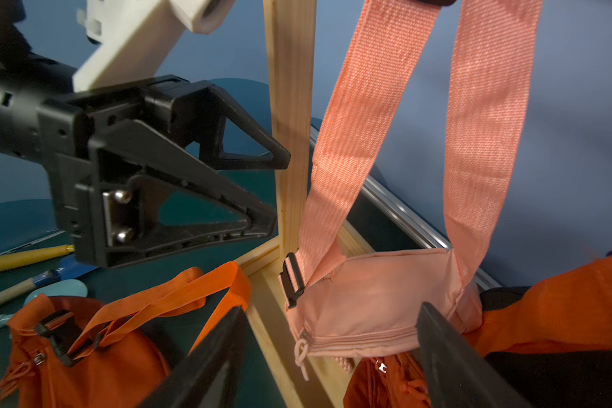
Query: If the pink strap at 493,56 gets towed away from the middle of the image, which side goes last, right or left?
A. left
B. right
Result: A.
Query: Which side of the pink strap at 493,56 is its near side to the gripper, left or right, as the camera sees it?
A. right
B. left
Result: B.
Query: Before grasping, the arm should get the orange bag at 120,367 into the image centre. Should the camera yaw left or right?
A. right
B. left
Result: B.
